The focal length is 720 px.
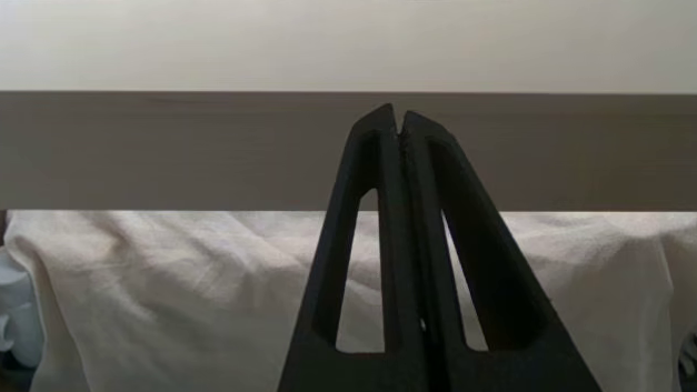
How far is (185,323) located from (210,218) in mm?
112

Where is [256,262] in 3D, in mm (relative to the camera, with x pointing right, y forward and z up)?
(-91, 716, -65)

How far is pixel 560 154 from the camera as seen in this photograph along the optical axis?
1.366 feet

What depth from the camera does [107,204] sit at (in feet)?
1.49

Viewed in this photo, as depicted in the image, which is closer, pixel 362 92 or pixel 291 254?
pixel 362 92

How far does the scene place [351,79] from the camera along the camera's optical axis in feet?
1.29

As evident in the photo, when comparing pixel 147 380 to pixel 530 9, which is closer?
pixel 530 9

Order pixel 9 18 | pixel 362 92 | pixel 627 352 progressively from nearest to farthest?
1. pixel 362 92
2. pixel 9 18
3. pixel 627 352

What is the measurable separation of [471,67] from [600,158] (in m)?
0.09

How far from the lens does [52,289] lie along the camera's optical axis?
2.323ft

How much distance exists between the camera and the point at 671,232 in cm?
68.4

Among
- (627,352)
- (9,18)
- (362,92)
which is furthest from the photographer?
(627,352)

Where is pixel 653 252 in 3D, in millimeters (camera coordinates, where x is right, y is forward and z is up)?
(284, 680, -52)

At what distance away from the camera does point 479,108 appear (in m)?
0.39

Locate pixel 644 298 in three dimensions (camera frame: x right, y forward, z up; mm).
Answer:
(279, 691, -96)

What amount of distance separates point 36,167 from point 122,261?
0.30 m

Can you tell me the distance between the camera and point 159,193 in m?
0.45

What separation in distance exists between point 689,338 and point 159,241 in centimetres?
55.6

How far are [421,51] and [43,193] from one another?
24.7cm

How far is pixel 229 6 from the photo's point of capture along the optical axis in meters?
0.45

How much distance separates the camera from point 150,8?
44.3 cm

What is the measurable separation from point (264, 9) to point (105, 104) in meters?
0.12
